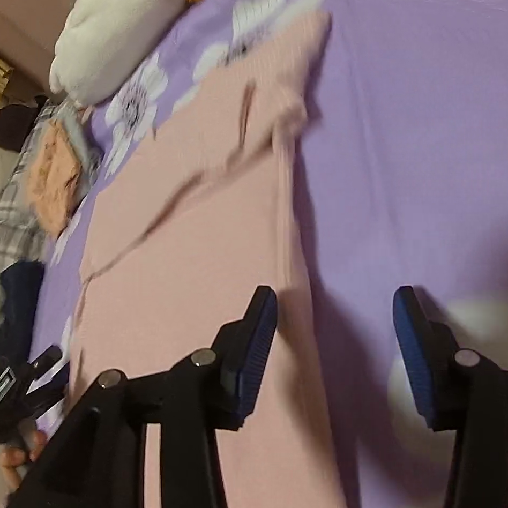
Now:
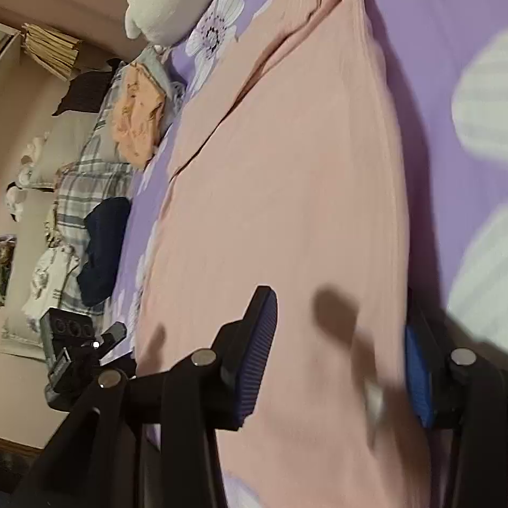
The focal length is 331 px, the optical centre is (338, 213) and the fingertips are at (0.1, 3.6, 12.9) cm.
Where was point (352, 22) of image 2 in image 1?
[277, 195]
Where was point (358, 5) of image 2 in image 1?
[285, 174]
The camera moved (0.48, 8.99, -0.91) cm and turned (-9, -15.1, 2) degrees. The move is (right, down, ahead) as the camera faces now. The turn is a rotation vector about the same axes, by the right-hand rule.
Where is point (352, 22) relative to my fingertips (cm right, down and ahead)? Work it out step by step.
Same point in image 1: (277, 195)
Lens distortion: too large to triangulate
Estimated depth ≈ 17.8 cm
Right of the camera ≈ 0.9 cm
Down from the camera ≈ -11.7 cm
Offset = (right, down, depth) − fingertips = (0.9, -11.7, 17.8) − (0.1, 3.6, 12.9) = (0.8, -15.3, 4.9) cm
Between the fingers? no
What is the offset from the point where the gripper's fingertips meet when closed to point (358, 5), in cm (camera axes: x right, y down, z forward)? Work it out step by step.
Same point in image 1: (285, 174)
Lens distortion: too large to triangulate
Estimated depth ≈ 17.7 cm
Right of the camera ≈ 1.3 cm
Down from the camera ≈ -13.0 cm
Offset = (right, down, depth) − fingertips = (1.3, -13.0, 17.7) − (0.1, 3.6, 12.9) = (1.2, -16.6, 4.8) cm
Between the fingers? no
